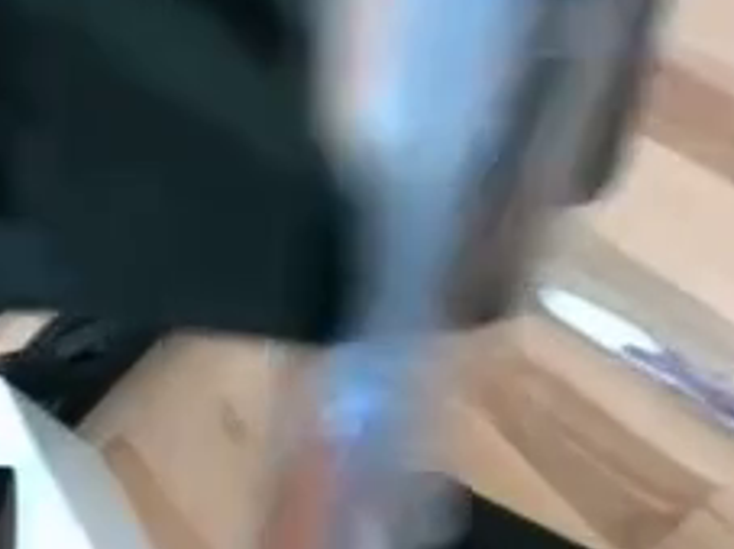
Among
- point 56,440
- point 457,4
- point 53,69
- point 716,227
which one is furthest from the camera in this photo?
point 56,440

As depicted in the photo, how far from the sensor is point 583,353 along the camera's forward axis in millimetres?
449

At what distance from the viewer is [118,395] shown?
596 mm

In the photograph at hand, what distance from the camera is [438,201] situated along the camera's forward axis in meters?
0.068

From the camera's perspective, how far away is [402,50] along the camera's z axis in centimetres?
6.5

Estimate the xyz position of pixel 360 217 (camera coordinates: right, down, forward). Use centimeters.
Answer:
(-0.1, -0.4, 6.9)

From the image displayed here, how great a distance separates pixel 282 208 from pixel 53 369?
54.4 centimetres

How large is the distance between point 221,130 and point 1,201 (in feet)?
0.124

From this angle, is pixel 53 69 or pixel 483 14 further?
pixel 53 69

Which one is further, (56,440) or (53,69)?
(56,440)

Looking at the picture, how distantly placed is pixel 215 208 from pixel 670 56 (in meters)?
0.463

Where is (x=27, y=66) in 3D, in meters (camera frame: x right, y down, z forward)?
(-0.029, -0.018, 0.088)

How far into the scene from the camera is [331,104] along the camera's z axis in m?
0.068

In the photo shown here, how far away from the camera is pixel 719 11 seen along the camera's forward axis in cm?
50.4

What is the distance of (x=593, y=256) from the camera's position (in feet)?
1.544

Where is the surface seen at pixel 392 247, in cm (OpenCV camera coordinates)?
(0.1, -0.2, 6.9)

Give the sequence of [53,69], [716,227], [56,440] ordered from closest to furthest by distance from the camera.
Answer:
[53,69]
[716,227]
[56,440]

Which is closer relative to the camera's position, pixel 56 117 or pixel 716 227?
pixel 56 117

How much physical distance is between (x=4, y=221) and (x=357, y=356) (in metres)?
0.044

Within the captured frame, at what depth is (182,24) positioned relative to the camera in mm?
79

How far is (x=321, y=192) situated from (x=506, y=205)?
12 mm

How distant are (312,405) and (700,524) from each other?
0.341 meters

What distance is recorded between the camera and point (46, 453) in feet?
1.637
